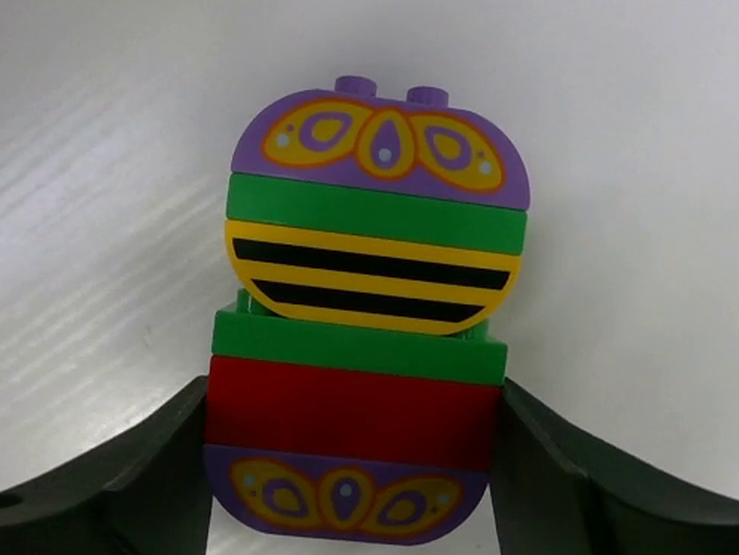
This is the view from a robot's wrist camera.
- Can you tell if the point at column 128, row 126 is more than 30 cm away from the camera?
A) No B) Yes
- A) No
- In terms of distance from the camera, does the point at column 338, row 551 exceed the point at column 179, row 525?
A) Yes B) No
- A) Yes
- I need to know which of the point at column 432, row 62 and the point at column 435, row 248 is farther from the camera.
A) the point at column 435, row 248 B) the point at column 432, row 62
- B) the point at column 432, row 62
- The point at column 230, row 323 is how far from the camera?
A) 45.3 cm B) 23.2 cm C) 6.1 cm D) 11.9 cm
- D) 11.9 cm
- I want to know how far the point at column 338, row 551 is from the point at column 230, row 323.
A) 13.5 cm B) 7.8 cm C) 40.6 cm D) 23.4 cm
- B) 7.8 cm
- Tell me how far it is between the point at column 179, row 525 and the point at column 460, row 188.
A) 77.0 cm B) 8.4 cm C) 36.8 cm D) 17.6 cm
- B) 8.4 cm
